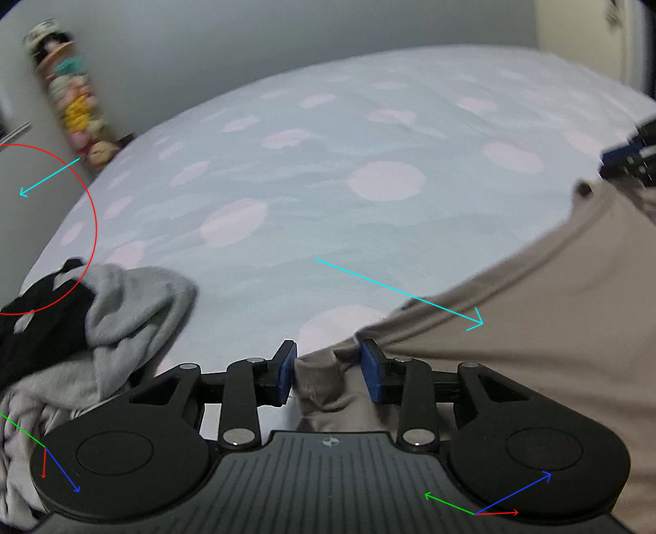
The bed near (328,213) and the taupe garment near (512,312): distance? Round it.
Around 0.17 m.

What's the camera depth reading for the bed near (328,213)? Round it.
Roughly 0.26 m.

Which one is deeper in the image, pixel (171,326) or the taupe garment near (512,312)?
My answer is pixel (171,326).

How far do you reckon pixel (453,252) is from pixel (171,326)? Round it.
Close to 0.21 m.

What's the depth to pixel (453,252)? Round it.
The depth is 0.20 m.

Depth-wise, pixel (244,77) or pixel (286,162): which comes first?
Pixel (286,162) is closer.

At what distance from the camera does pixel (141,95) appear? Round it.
Close to 1.26 m.

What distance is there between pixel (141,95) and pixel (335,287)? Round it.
About 1.84 m, straight-line.

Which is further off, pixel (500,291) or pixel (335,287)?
Farther: pixel (335,287)

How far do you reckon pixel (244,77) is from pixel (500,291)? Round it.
1.67 m or so.

